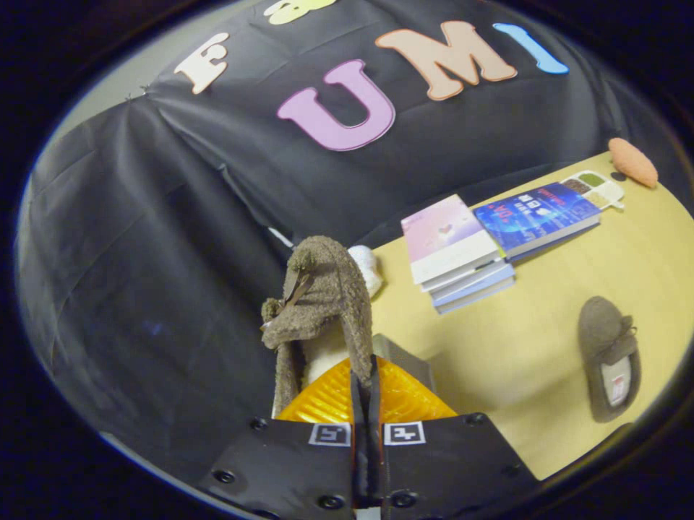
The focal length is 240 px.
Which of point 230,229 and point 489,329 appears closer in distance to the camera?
point 489,329

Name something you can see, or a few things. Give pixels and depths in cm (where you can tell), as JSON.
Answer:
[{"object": "cloth wall", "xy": [137, 274]}, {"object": "stacked books", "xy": [470, 253], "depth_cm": 37.3}, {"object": "shoe", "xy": [603, 332]}]

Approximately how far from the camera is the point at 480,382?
0.285 metres

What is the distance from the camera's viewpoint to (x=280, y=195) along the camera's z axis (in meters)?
0.805

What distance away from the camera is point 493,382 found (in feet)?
0.888

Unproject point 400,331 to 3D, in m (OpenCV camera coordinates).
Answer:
(0.110, 0.172, 0.469)

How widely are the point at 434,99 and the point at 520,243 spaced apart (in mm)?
538

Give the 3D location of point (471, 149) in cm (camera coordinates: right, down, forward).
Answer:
(38.4, -41.1, 60.2)

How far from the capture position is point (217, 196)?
707mm

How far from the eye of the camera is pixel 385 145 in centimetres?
65.5

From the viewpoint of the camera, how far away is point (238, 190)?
0.773m

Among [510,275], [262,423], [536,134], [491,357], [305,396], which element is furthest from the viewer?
[536,134]

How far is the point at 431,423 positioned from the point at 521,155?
34.58 inches

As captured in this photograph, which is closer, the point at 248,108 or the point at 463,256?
the point at 463,256

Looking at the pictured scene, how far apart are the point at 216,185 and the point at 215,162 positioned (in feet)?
0.358

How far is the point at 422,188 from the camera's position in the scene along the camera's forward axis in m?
0.741

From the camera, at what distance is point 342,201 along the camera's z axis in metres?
0.814

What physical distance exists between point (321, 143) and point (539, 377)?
864 millimetres
